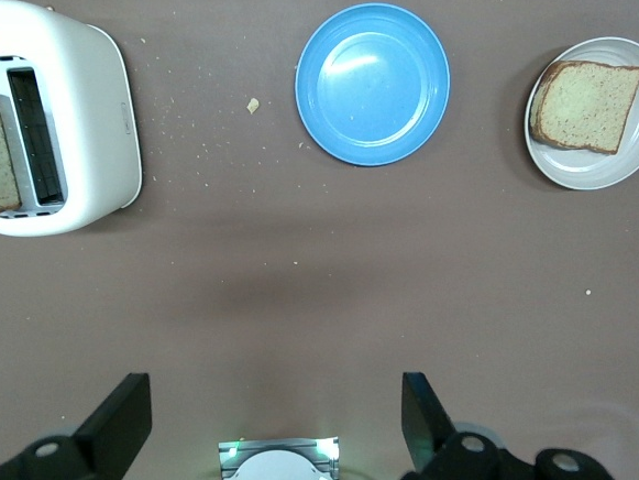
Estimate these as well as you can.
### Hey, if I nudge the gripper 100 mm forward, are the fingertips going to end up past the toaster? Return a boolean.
False

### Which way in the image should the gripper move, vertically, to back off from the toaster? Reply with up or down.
Down

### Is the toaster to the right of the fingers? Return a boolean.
False

